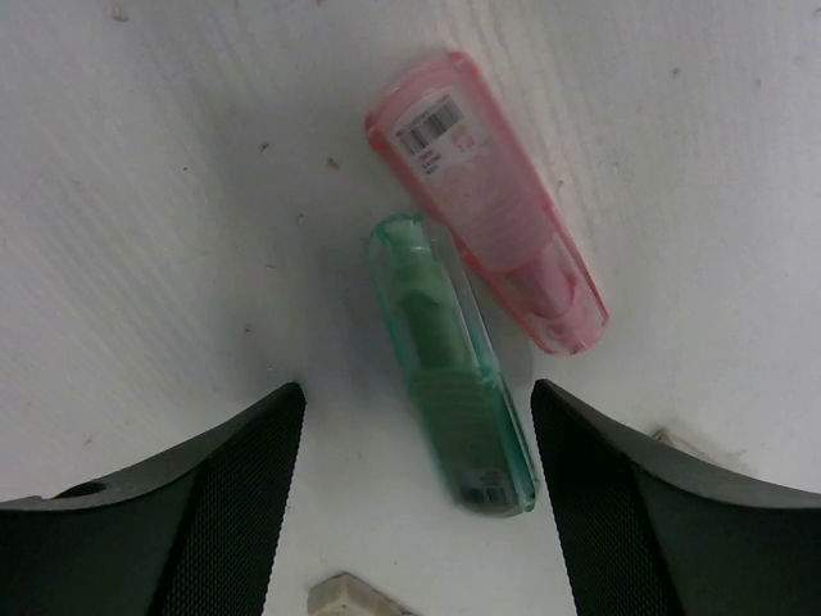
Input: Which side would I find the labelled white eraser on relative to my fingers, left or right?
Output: left
